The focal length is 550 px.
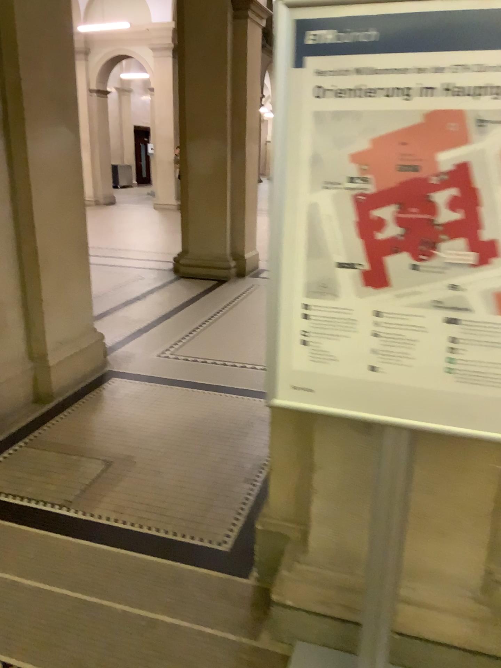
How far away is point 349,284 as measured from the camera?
119 centimetres

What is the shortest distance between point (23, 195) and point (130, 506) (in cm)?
189

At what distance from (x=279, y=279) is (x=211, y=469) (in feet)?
5.80

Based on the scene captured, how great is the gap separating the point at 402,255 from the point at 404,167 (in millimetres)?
175

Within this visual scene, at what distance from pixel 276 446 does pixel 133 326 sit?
130 inches

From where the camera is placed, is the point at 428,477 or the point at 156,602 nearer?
the point at 428,477

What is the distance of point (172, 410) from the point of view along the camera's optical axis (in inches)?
135

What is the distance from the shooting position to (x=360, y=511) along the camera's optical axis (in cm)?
169

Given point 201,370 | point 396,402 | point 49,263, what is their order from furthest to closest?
point 201,370 → point 49,263 → point 396,402

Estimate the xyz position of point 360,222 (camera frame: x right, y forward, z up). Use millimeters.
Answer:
(229, 1146, 217)

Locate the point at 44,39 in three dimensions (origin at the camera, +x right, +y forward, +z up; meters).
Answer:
(-1.15, 3.11, 1.61)

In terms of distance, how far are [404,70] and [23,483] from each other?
2.43 meters

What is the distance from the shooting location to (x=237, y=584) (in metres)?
2.04

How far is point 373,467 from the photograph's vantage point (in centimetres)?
161

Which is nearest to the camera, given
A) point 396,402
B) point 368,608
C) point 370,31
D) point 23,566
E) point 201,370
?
point 370,31

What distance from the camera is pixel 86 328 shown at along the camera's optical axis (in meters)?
3.88

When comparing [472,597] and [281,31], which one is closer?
[281,31]

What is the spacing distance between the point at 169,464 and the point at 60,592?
0.92 m

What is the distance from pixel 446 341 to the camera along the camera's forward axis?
3.79 ft

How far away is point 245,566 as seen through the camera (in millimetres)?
2127

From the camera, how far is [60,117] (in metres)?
3.31

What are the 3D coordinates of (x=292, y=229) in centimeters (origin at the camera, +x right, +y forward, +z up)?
(9, 121, 21)

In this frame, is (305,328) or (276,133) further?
(305,328)
